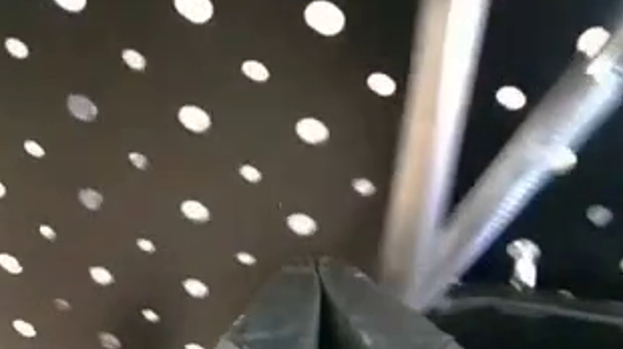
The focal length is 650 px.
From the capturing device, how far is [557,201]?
0.467ft

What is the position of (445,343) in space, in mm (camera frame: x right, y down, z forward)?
(15, 19, 74)

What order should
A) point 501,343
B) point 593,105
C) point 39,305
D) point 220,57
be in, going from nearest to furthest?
point 593,105 → point 220,57 → point 501,343 → point 39,305

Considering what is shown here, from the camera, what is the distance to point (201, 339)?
0.582 feet

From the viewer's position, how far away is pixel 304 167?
0.142 metres

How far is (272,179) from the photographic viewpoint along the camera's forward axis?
0.144 metres

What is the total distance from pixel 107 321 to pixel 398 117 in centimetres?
10.1

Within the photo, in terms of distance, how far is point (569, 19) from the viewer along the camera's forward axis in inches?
4.68

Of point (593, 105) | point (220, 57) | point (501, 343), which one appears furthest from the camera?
point (501, 343)

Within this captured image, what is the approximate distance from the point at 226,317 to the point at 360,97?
0.074m

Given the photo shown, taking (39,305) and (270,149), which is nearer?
(270,149)

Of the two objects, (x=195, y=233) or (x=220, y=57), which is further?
(x=195, y=233)

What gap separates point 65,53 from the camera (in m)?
0.130

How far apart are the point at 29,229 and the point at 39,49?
5.2cm

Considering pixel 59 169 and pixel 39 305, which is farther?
pixel 39 305

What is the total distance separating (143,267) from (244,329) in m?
0.094

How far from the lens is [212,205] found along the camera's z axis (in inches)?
5.90

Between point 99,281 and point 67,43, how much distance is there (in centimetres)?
6.8

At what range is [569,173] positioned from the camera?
13.8cm

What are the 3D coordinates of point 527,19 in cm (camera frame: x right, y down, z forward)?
(3.8, -2.8, 12.0)

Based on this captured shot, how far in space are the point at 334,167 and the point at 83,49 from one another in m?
0.058

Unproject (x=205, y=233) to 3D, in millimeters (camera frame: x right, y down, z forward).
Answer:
(-26, 14, 155)

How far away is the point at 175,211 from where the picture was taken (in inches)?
5.98
